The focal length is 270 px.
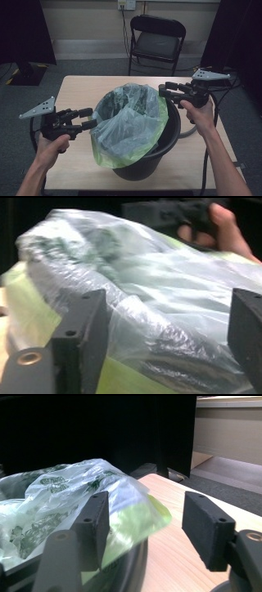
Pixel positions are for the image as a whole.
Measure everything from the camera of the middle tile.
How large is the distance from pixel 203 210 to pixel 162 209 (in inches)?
1.99

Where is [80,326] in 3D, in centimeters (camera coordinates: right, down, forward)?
(-1.5, 0.9, 7.9)

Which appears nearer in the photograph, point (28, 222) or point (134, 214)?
point (134, 214)

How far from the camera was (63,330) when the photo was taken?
0.077 meters

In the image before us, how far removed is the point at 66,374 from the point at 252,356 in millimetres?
60

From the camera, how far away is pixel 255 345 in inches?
3.31

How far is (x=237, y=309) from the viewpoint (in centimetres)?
10.3

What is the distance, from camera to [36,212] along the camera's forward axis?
1.589m

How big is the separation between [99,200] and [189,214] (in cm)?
121.1

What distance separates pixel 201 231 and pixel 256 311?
0.284 metres

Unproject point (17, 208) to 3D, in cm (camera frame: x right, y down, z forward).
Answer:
(-63.7, -49.5, 151.2)

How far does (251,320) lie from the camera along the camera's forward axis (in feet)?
0.286

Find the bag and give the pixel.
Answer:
(160,287)

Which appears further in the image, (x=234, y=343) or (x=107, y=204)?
(x=107, y=204)

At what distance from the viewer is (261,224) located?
1.141 meters

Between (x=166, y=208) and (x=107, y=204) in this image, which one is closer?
(x=166, y=208)

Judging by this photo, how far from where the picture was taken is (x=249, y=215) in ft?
3.770

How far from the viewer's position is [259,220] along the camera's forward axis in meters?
1.139
